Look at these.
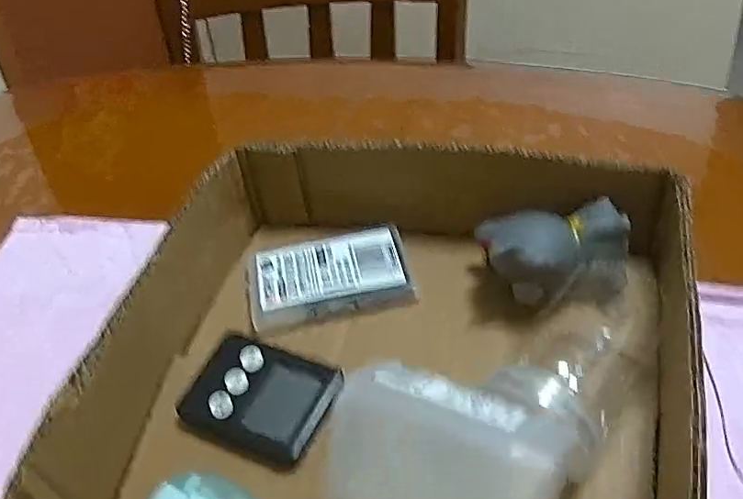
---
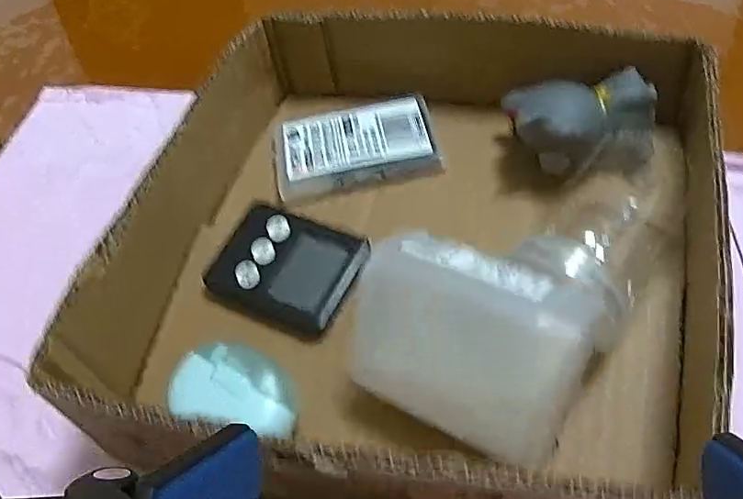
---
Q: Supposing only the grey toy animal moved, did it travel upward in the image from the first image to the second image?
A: yes
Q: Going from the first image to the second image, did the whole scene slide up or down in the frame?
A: up
